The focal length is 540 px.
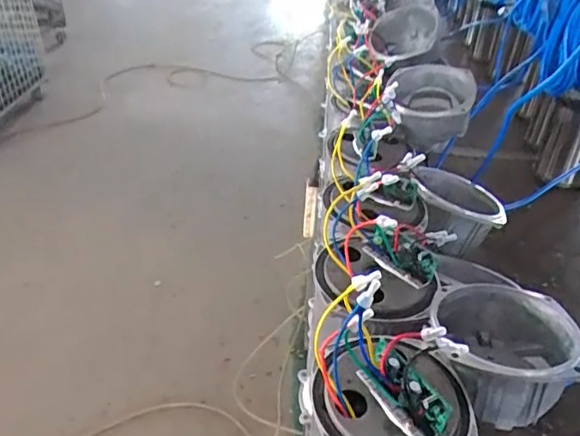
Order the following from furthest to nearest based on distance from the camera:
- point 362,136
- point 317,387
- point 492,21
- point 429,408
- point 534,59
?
point 492,21 > point 534,59 > point 362,136 > point 317,387 > point 429,408

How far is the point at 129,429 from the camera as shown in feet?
5.20

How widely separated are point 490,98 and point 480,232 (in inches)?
19.22

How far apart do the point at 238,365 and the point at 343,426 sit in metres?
1.37

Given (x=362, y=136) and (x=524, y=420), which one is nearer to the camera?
(x=524, y=420)

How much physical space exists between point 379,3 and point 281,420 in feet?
3.87

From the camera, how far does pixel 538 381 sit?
0.46m

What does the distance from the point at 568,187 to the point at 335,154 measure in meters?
0.76

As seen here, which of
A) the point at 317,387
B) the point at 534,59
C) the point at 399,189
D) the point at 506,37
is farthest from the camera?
the point at 506,37

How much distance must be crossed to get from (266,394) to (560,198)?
1.01 metres

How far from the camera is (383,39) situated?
1.06 metres

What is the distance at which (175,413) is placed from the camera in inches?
63.71

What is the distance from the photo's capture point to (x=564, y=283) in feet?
3.06

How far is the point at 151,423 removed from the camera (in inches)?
62.93

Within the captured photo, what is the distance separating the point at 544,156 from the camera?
1250 millimetres

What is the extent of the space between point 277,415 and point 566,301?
96.9 cm

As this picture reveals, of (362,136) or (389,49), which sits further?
(389,49)

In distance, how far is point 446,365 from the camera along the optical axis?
484 mm

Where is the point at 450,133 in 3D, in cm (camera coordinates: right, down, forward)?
(24.6, -12.9, 82.1)

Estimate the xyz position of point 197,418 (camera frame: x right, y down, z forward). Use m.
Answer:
(-0.275, 0.597, 1.603)

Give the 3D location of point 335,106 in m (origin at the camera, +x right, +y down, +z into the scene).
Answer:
(0.081, -0.197, 0.954)

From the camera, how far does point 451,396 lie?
47.4 cm

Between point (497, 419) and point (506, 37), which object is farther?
point (506, 37)
